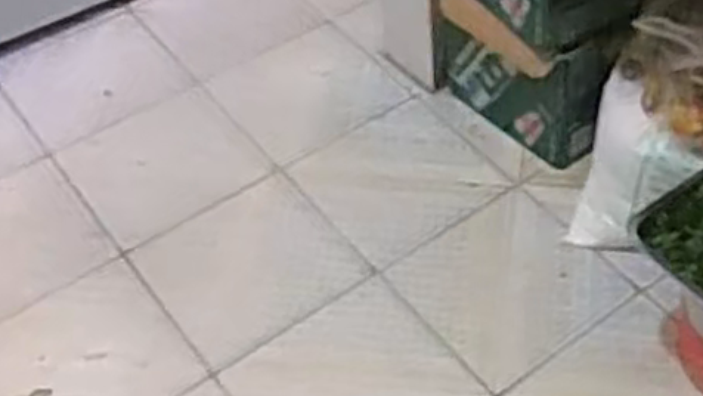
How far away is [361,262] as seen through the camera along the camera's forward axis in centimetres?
178.9

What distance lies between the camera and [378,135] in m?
1.948

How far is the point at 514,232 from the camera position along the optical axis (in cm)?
178.8

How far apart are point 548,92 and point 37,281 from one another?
91.5 centimetres

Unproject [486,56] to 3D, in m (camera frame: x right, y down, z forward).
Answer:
(0.237, -0.247, 1.846)

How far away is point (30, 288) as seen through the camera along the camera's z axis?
1871mm

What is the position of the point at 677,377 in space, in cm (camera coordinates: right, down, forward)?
(47.4, 26.3, 152.9)

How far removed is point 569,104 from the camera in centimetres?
177.0

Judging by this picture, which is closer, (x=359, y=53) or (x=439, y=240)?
(x=439, y=240)

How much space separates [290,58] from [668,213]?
0.966 m

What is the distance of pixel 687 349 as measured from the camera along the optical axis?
1539 millimetres

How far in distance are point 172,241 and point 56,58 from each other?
0.525 metres

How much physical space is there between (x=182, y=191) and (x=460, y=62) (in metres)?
0.546

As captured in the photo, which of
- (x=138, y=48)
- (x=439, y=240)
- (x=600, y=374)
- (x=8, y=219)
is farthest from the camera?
(x=138, y=48)

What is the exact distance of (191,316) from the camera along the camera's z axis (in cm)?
176.6

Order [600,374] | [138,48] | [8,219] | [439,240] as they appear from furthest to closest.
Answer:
[138,48], [8,219], [439,240], [600,374]

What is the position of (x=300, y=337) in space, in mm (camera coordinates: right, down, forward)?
(-76, 215, 1692)

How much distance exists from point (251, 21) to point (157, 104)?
0.343 meters

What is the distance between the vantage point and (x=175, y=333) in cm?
175.7

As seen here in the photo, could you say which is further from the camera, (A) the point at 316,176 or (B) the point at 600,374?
(A) the point at 316,176

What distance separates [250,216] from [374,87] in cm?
36.7

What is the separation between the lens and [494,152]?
1868 millimetres

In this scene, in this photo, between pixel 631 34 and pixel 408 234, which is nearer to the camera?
pixel 631 34
